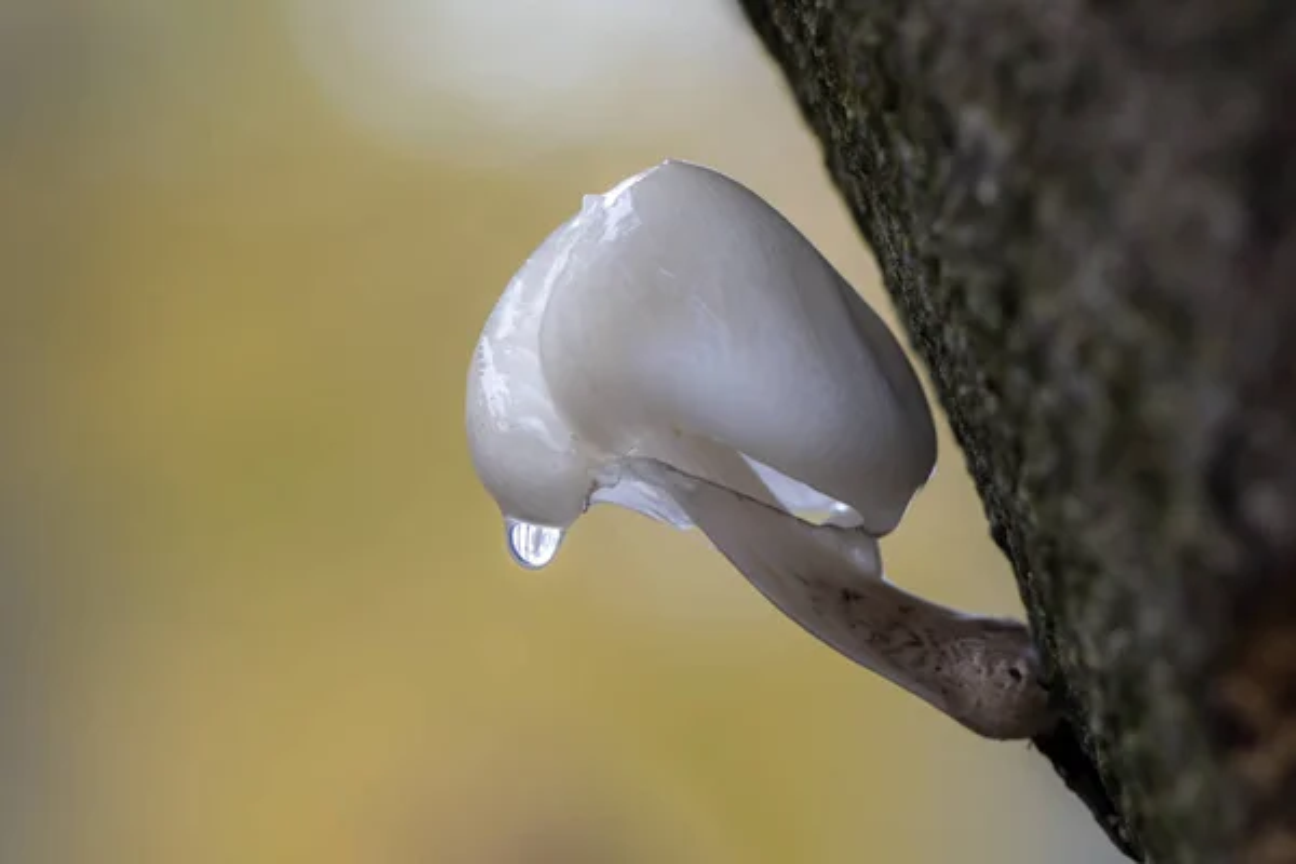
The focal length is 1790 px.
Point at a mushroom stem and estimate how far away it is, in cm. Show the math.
Position in the image: (869, 610)
Edges: (627, 463), (1055, 722)
Apparent size = sqrt((1055 - 627)**2 + (722 - 463)**2) = 500 px
Real size ~ 3.0 cm
Depth = focal length * real size / apparent size = 1790 * 3.0 / 500 = 10.7 cm
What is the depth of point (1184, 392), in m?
0.07
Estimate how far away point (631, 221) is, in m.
0.10
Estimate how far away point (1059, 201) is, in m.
0.07
